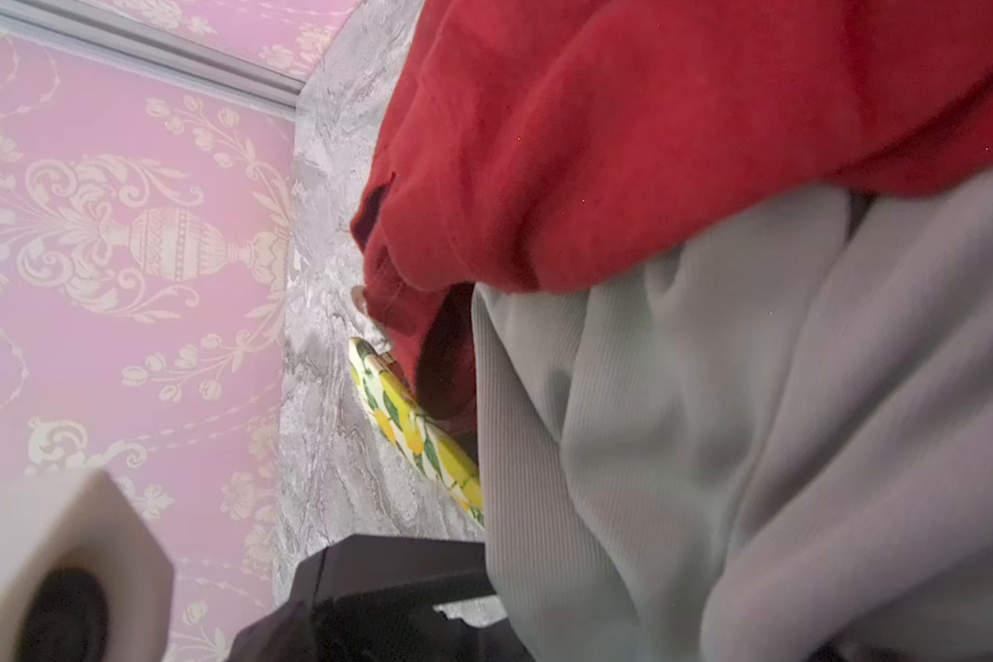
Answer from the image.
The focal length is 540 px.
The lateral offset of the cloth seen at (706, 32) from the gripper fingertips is 2.9 centimeters to the right.
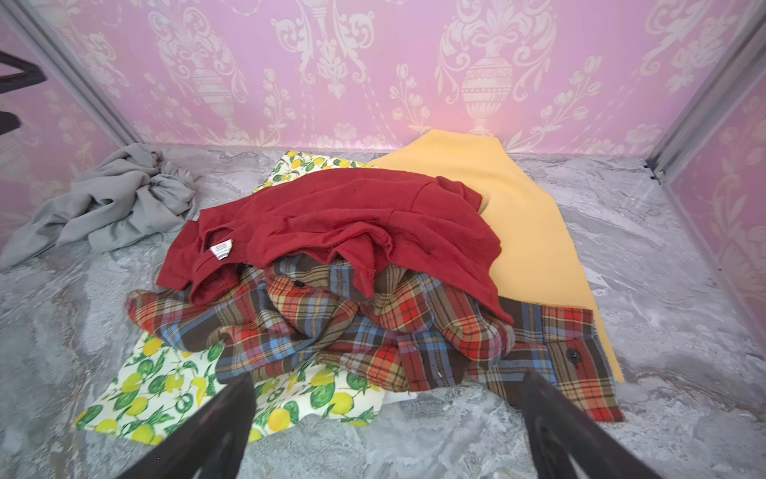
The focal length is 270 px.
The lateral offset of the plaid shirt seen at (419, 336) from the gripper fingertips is 3.7 centimeters to the right.
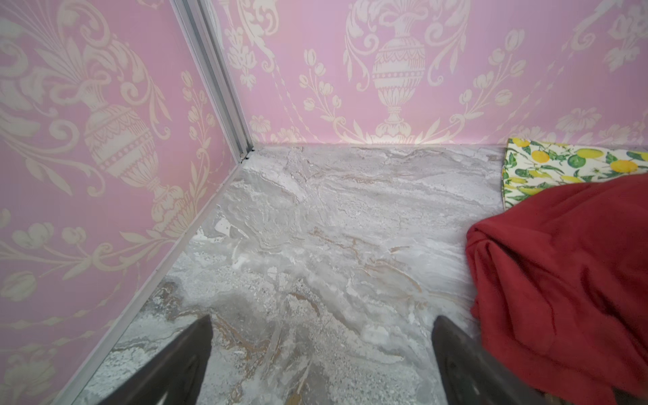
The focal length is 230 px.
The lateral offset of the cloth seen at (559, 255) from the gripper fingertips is 21.3 centimeters to the right.
